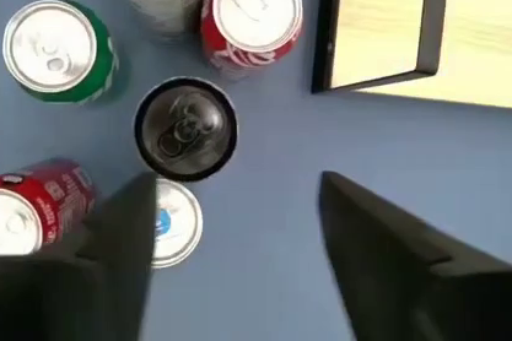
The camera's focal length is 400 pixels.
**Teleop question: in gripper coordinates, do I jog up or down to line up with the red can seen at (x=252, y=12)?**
up

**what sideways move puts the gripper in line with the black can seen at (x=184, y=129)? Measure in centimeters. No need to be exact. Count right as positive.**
-2

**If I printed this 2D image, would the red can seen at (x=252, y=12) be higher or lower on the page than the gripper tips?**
Higher

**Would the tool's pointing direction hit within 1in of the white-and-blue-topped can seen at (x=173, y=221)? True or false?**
False

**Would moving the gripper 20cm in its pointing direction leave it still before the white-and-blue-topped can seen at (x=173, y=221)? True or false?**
False

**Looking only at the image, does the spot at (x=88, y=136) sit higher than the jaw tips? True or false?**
True

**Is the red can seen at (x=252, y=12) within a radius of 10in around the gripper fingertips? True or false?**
True

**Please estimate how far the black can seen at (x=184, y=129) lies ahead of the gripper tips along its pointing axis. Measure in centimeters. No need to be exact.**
9

